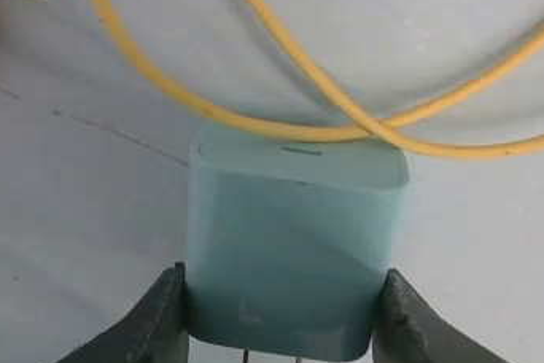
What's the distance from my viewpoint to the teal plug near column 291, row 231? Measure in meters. approx. 0.125 meters
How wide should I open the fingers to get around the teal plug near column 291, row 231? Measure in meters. approx. 0.041 meters
